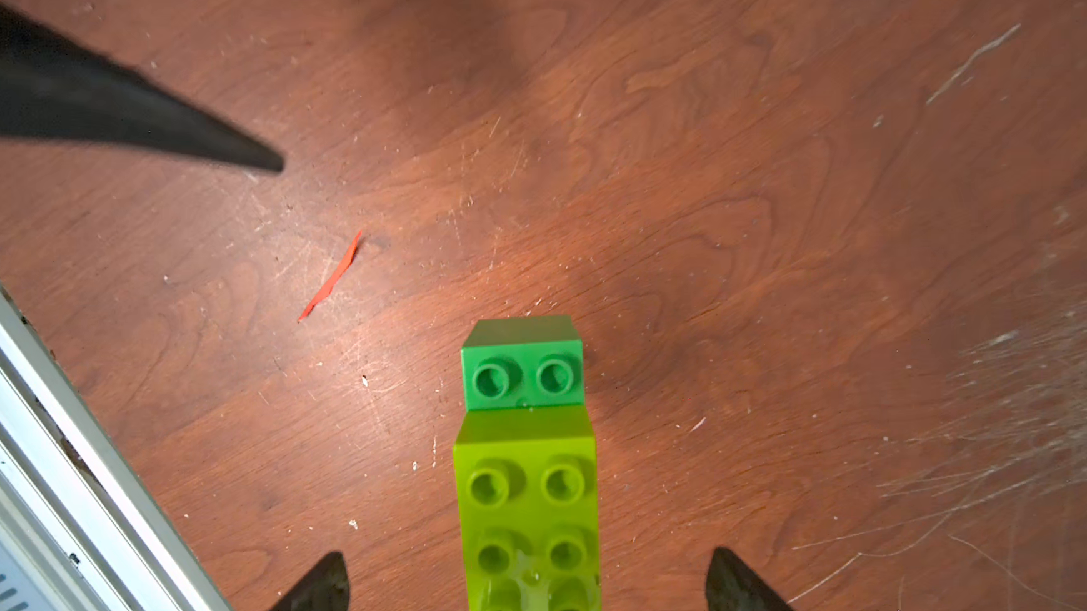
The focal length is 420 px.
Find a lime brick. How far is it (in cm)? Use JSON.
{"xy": [528, 573], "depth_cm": 10.1}
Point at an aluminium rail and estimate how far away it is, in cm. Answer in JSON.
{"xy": [48, 455], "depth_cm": 26.0}
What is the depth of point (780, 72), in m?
0.22
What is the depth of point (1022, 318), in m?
0.25
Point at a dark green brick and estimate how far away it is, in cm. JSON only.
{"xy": [522, 372], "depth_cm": 11.1}
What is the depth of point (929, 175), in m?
0.23
